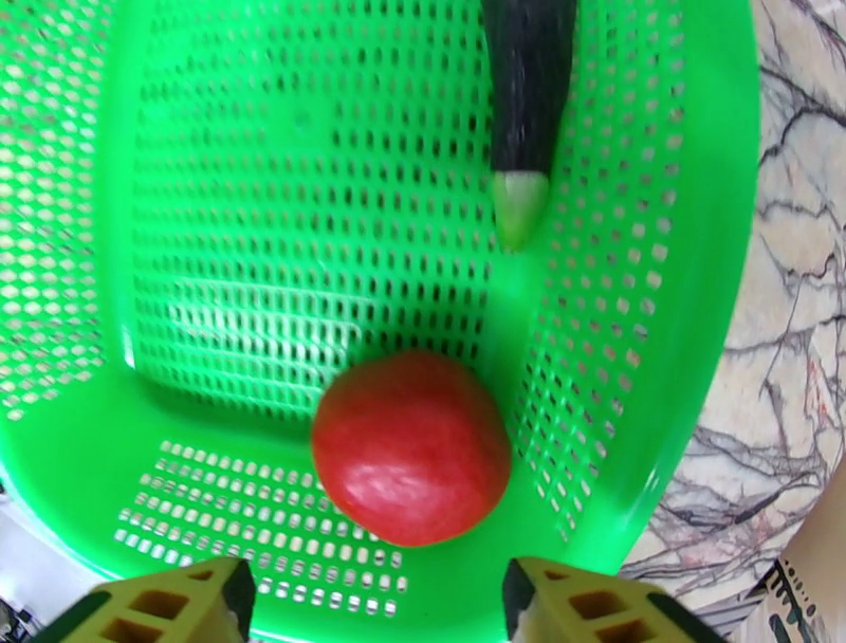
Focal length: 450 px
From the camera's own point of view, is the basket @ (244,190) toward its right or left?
Left

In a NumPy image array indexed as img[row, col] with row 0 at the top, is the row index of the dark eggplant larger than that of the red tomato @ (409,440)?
No

